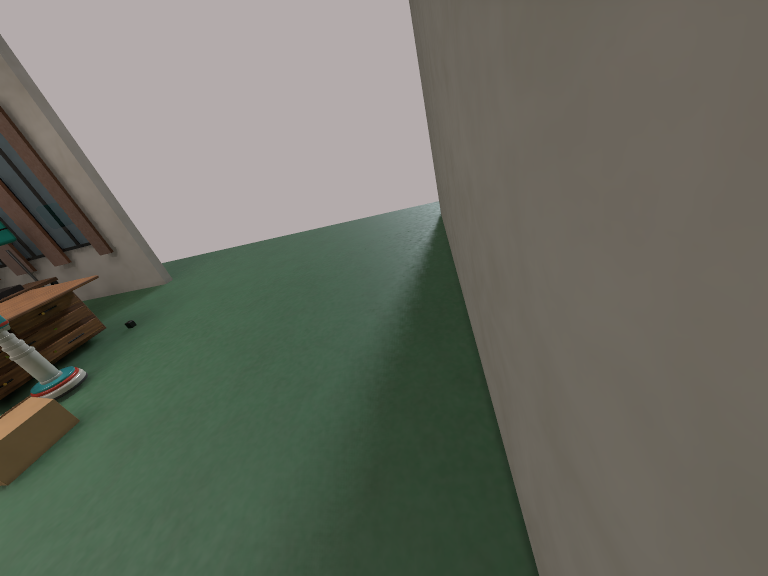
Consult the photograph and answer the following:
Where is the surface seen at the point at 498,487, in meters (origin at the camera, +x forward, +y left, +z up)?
(1.259, -0.513, -0.893)

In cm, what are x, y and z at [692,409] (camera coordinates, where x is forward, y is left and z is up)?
(20.8, -22.8, -9.0)

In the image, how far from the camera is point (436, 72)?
1.639 m

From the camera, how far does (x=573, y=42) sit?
0.278 m

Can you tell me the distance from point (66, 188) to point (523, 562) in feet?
23.232

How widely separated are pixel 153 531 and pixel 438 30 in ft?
9.257

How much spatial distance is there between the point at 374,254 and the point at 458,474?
9.914 feet

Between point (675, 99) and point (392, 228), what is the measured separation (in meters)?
4.706

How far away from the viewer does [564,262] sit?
1.245ft

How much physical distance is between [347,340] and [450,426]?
116.6 centimetres

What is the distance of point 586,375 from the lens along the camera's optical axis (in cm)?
37.1

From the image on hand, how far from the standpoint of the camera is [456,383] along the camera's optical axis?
5.867 ft

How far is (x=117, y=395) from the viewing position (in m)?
2.593

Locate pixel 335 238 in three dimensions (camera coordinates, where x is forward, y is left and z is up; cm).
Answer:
(512.0, 88.3, 90.1)

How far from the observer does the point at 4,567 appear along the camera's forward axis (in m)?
1.498

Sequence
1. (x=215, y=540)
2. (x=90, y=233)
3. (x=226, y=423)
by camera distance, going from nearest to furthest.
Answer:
(x=215, y=540), (x=226, y=423), (x=90, y=233)

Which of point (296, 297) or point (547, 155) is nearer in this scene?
point (547, 155)

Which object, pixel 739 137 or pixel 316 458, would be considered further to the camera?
pixel 316 458

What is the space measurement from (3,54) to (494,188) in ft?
21.724

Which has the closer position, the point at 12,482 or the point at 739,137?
the point at 739,137

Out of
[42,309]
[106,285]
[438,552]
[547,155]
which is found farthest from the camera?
[106,285]

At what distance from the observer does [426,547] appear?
1.145 meters

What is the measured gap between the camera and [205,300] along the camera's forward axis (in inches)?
160.80
